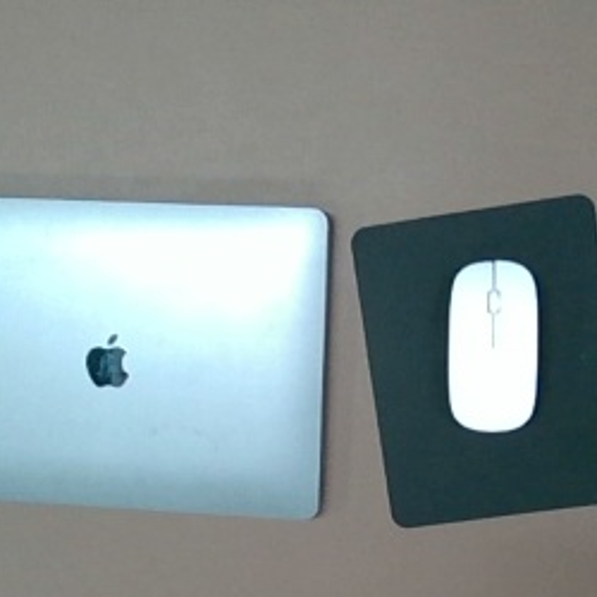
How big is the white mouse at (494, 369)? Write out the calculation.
True size ≈ 11.2 cm
Edge pixels: (494, 261), (494, 431)
Size in the image = 431 − 261 = 170 px
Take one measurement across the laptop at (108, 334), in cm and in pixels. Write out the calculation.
True size ≈ 20.8 cm
Edge pixels: (103, 504), (113, 204)
Size in the image = √((113 − 103)² + (504 − 204)²) = 300 px
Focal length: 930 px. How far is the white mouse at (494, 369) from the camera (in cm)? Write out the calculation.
Depth = focal length × true size / size in the image = 930 × 11.2 / 170 = 61.3 cm
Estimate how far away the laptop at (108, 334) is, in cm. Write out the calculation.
Depth = focal length × true size / size in the image = 930 × 20.8 / 300 = 64.5 cm
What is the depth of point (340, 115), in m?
0.617
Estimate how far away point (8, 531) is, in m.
0.666
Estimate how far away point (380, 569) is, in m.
0.652
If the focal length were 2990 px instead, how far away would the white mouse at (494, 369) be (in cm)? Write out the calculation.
Depth = focal length × true size / size in the image = 2990 × 11.2 / 170 = 197.0 cm
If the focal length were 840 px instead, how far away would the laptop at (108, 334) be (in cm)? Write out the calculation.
Depth = focal length × true size / size in the image = 840 × 20.8 / 300 = 58.2 cm
